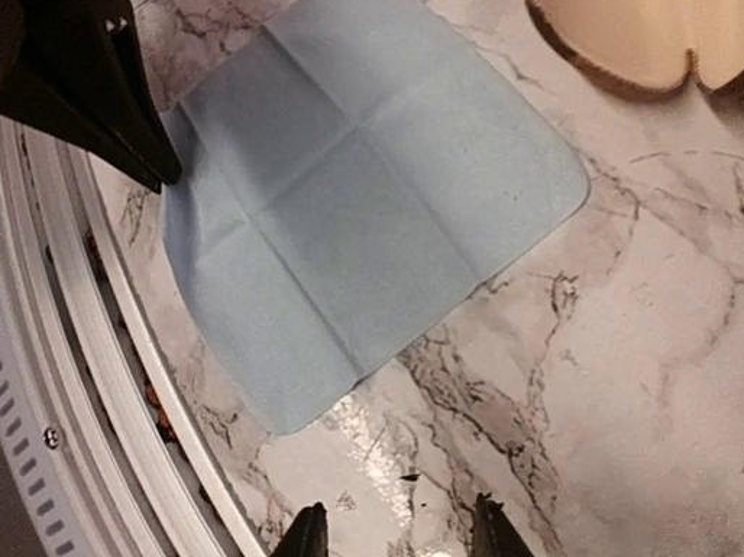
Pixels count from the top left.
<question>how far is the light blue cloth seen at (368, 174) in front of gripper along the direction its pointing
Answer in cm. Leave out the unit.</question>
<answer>10.0</answer>
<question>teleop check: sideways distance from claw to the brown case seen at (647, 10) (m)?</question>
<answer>right 0.088</answer>
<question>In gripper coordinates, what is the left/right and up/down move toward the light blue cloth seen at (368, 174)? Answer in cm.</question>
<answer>left 0.9, up 4.7</answer>
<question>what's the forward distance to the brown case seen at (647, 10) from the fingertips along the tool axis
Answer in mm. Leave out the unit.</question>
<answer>106</answer>
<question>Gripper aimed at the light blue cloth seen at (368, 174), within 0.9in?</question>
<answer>No.</answer>
